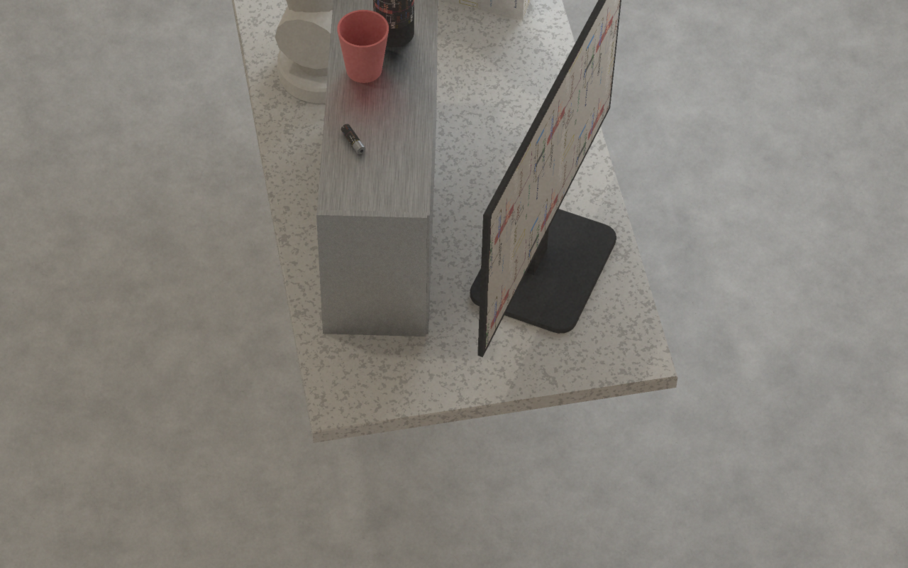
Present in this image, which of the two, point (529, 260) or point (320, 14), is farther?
point (320, 14)

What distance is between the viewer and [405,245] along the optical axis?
3.19m

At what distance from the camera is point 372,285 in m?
3.26

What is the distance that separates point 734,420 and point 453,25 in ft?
2.90

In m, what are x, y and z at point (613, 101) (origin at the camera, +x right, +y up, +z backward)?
(0.318, 0.363, -4.486)

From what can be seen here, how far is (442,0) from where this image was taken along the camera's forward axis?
3.78 meters

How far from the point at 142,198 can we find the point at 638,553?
3.923 ft

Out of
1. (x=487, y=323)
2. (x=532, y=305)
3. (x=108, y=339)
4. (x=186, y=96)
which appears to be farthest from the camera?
(x=186, y=96)

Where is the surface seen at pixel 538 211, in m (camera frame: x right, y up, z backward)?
(0.122, 0.104, -3.254)

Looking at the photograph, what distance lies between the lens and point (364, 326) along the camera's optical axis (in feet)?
10.98

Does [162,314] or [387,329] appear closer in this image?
[387,329]

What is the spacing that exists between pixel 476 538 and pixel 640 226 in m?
0.76

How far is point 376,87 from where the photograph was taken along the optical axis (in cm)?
328.5

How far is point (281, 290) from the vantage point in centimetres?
418.9

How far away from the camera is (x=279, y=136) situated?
3.60 m

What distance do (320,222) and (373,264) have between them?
118mm

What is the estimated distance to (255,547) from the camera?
3.86 metres
